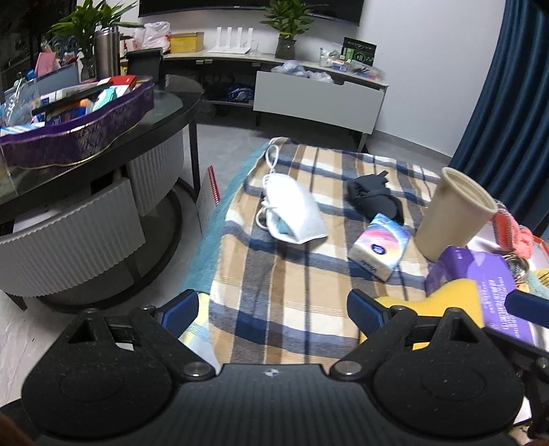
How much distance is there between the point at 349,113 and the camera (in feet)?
3.01

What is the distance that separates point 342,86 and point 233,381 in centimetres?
102.7

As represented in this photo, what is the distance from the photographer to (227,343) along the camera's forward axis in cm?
16.3

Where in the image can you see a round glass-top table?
(165,113)

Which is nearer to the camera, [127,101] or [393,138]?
[127,101]

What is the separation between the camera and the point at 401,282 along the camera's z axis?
22.3 cm

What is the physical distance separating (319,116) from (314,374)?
3.405 feet

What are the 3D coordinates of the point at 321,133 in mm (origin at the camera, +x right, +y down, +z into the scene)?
(232, -526, 1230)

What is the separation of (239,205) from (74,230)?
0.687 feet

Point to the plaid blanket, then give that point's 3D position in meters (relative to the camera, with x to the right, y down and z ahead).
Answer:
(295, 302), at (0.015, 0.052, 0.194)

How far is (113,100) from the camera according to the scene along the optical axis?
20.3 centimetres

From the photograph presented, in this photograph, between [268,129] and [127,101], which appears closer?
[127,101]

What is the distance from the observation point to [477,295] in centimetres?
12.9

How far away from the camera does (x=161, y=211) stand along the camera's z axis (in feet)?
2.21

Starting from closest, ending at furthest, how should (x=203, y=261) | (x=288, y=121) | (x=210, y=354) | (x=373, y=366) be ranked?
1. (x=373, y=366)
2. (x=210, y=354)
3. (x=203, y=261)
4. (x=288, y=121)

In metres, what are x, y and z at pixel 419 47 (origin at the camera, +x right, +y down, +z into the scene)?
(0.719, -0.947, 0.860)

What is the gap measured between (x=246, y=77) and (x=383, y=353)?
116.1 centimetres

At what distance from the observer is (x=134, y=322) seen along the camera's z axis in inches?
3.08

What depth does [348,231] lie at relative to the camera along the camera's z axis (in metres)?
0.26
